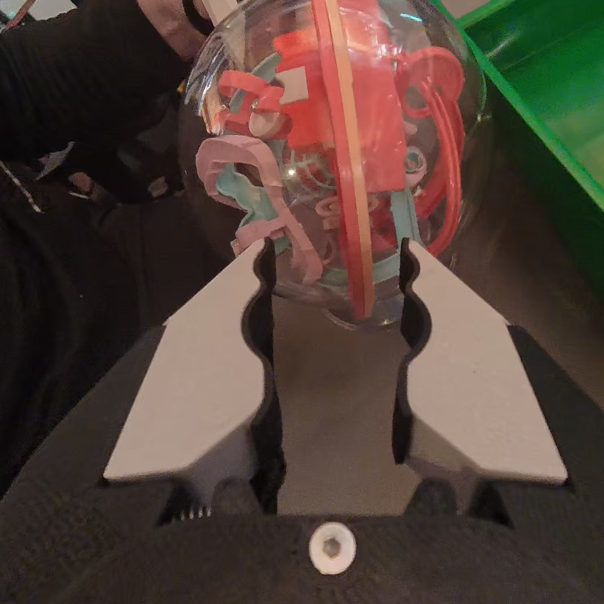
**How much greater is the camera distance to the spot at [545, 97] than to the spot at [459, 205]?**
Estimated 4.3 inches.

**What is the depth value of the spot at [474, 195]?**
Approximately 6.4 inches.

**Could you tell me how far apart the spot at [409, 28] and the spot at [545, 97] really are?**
Roughly 7.4 inches.

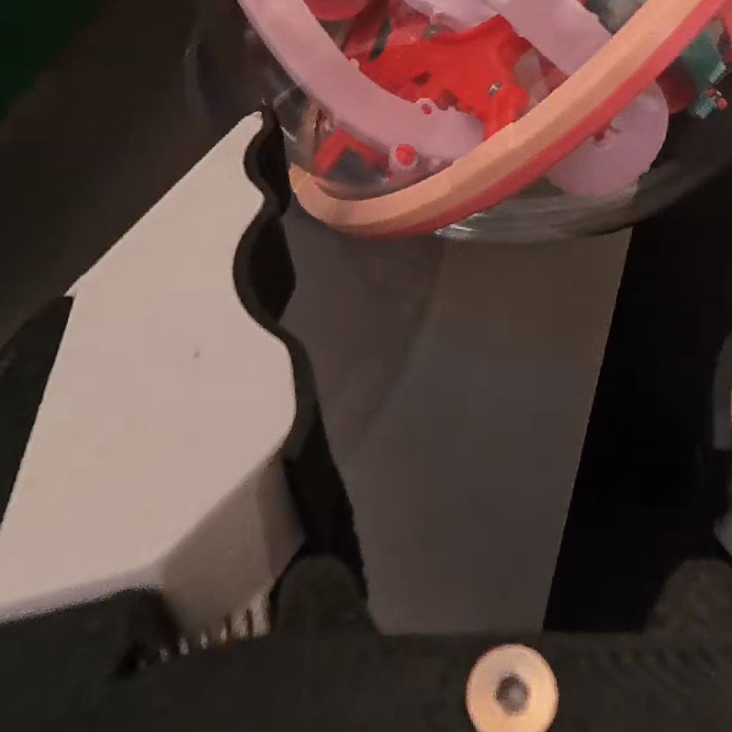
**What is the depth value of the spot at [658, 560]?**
Approximately 11.2 inches.

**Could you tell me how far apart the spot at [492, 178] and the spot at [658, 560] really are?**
Roughly 8.8 inches.

